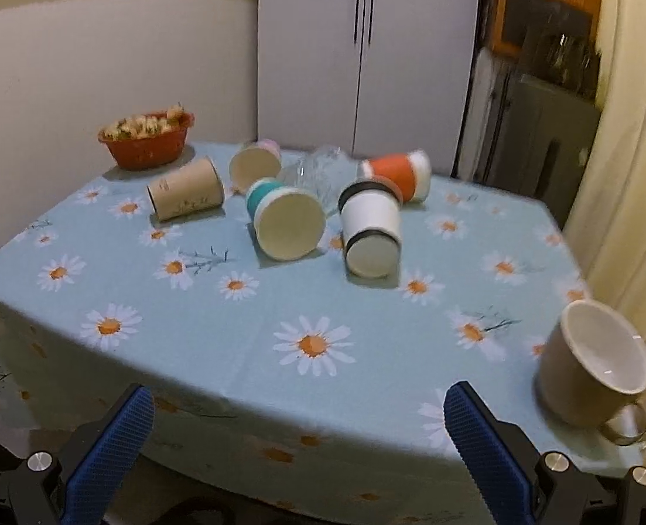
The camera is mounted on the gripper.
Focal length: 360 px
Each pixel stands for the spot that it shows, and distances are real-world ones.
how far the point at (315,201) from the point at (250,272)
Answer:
9.7 cm
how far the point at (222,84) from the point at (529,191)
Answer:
128.3 cm
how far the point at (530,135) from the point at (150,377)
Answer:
124.1 cm
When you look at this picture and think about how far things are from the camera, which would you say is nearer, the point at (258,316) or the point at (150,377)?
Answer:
the point at (150,377)
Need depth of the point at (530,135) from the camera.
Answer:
100.6 cm
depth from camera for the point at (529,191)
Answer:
110.8 cm
